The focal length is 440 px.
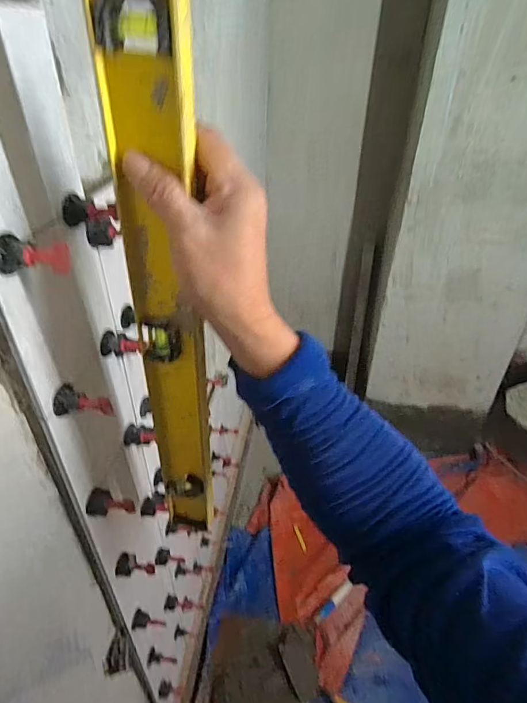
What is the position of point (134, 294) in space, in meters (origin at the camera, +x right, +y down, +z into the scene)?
(-0.103, -0.045, 0.350)

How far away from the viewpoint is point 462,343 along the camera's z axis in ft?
5.630

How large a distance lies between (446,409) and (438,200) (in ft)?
3.144

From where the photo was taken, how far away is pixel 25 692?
449mm

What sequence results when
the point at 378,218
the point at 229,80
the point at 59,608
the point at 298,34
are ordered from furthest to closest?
the point at 378,218 > the point at 298,34 > the point at 229,80 > the point at 59,608

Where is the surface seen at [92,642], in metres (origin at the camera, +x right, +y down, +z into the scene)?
(-0.229, 0.391, 0.590)

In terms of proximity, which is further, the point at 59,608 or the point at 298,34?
the point at 298,34

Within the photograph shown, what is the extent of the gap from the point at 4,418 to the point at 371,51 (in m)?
1.612

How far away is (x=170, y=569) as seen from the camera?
0.853 metres

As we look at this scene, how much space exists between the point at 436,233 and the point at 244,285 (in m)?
1.342

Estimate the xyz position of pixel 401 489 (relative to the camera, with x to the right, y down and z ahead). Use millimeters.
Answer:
(103, 103, 327)

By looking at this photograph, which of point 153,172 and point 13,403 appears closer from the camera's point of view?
point 153,172

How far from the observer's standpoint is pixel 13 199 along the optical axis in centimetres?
32.8

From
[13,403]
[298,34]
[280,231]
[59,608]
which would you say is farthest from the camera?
[280,231]

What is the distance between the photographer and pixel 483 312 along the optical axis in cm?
162.3

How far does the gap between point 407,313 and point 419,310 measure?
42 millimetres

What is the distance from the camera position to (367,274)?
6.048 ft

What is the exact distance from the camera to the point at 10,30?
30.7cm

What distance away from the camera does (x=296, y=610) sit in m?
1.475

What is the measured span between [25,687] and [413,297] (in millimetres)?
1507

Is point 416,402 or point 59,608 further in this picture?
point 416,402

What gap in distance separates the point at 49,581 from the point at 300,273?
5.493ft

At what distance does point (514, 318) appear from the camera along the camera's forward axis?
1.634m
